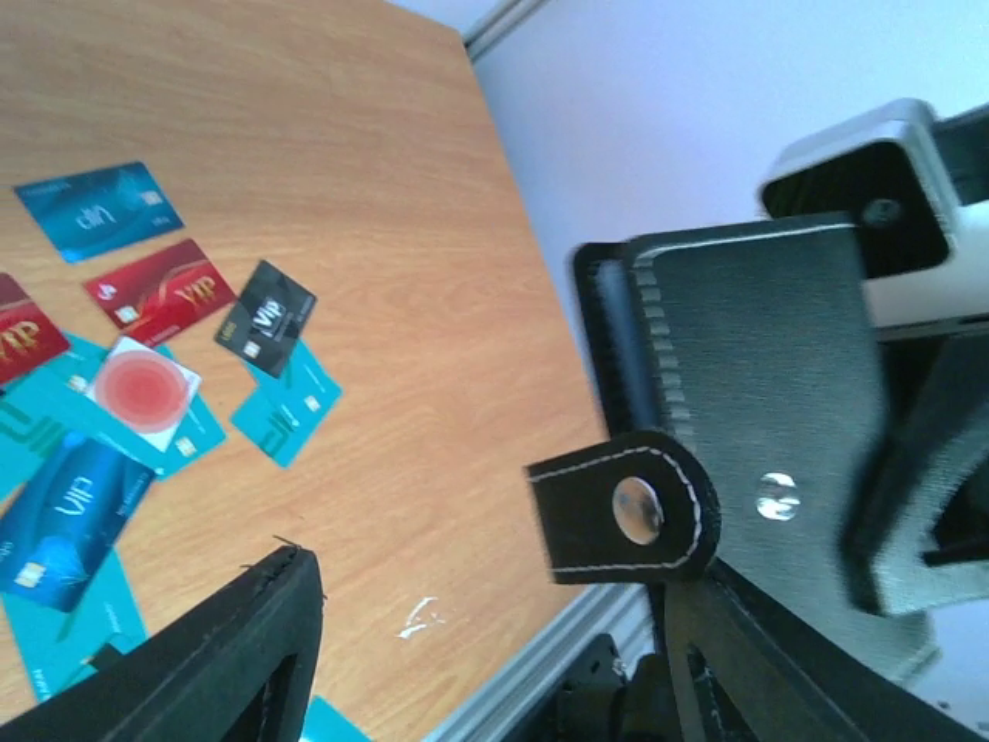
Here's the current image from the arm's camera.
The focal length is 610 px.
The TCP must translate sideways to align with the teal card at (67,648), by 222 mm to the left.
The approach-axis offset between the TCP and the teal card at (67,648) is 141 mm.
